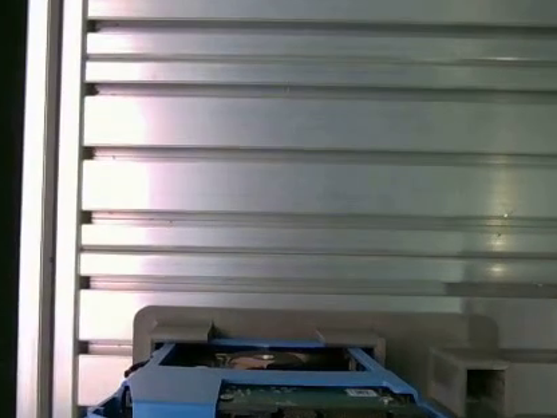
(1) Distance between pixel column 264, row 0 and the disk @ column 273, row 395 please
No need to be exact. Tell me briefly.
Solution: ~24 cm
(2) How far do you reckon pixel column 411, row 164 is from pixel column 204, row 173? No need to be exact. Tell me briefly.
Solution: Looks like 13 cm.
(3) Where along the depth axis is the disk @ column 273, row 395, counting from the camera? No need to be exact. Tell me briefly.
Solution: Around 18 cm.
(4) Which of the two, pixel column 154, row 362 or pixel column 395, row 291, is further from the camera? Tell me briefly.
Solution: Probably pixel column 395, row 291.
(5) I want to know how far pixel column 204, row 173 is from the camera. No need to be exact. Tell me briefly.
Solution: Around 32 cm.
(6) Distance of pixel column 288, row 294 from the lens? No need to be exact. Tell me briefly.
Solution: Its depth is about 32 cm.
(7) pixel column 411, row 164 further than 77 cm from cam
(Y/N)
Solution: N
